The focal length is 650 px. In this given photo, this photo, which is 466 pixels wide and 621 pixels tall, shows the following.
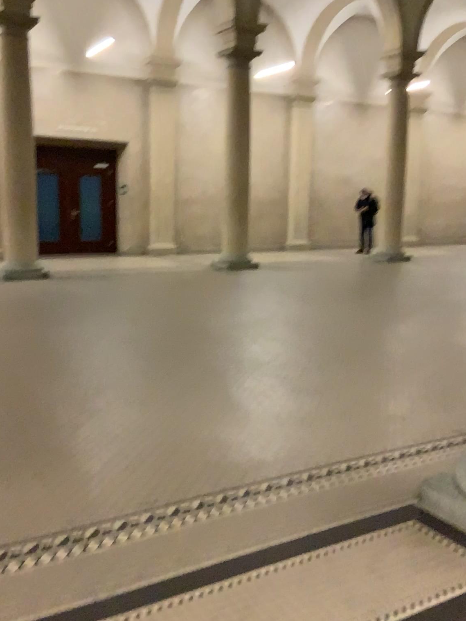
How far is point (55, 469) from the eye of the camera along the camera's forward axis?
3310mm

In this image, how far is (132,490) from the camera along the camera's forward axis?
3.10 m

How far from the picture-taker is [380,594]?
2.34 m

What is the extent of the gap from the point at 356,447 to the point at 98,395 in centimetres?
177

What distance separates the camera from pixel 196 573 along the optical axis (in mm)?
2440

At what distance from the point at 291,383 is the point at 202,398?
72cm

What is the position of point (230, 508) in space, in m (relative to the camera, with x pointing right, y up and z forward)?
(-0.01, -0.88, 2.95)

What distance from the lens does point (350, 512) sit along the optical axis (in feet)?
9.66

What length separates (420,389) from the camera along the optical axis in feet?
15.2

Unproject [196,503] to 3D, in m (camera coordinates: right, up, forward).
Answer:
(-0.16, -0.87, 2.99)

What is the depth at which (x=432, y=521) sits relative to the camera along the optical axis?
2885 millimetres

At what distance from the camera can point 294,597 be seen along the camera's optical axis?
2311mm

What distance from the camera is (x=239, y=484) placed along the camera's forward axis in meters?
3.19

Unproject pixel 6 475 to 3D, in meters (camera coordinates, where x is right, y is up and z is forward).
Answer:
(-1.11, -0.81, 3.22)

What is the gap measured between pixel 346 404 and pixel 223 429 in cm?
92
